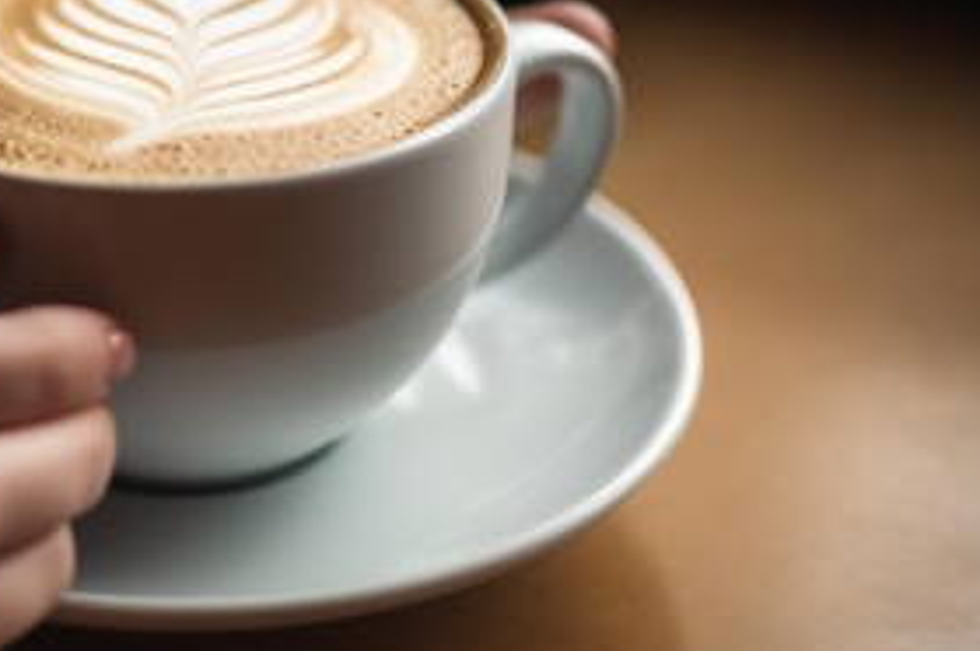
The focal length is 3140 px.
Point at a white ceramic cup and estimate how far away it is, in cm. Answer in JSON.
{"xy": [257, 250], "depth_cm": 46.0}
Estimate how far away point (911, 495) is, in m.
0.51
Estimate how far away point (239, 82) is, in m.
0.50
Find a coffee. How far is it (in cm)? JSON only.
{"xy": [159, 50], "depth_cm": 51.1}
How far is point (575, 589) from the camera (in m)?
0.49
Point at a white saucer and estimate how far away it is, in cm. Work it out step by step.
Location: (432, 460)
Edges: (61, 621), (691, 320)
Span in the image = √((691 − 61)² + (621 − 320)²) = 698 px
Real span ≈ 11.0 cm
Distance = focal length × real span ÷ span in the image = 3140 × 11.0 ÷ 698 = 49.5 cm
